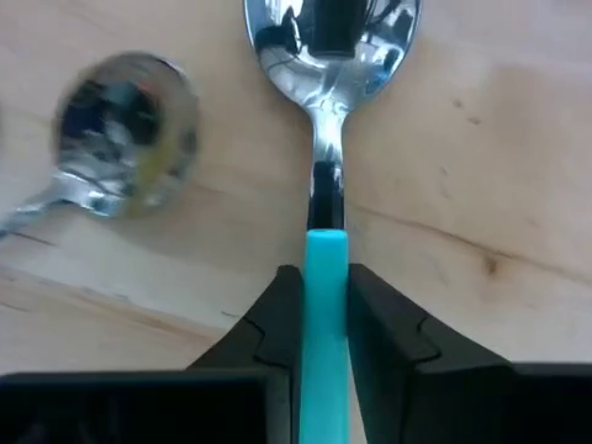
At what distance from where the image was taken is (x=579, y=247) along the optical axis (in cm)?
10.7

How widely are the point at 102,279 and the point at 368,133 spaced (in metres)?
0.09

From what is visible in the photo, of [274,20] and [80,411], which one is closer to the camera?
[80,411]

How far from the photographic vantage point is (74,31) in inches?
3.96

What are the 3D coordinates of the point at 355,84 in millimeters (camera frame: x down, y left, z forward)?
(-32, -14, 93)

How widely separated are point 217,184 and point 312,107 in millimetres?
33

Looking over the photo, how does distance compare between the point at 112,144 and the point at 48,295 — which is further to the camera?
the point at 48,295

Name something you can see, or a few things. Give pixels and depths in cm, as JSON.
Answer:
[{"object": "spoon", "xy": [327, 147], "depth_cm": 9.5}]

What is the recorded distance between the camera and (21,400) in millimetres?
34

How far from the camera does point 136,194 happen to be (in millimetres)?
93

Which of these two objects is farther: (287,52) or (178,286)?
(178,286)

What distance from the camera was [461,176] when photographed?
4.11 inches

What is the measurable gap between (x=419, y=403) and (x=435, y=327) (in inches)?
0.62

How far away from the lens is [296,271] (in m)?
0.10

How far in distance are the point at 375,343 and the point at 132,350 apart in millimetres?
81

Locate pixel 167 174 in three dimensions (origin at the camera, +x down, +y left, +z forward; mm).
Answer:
(-11, 29, 91)

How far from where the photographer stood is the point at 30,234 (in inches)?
4.50

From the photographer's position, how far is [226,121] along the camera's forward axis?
104 mm
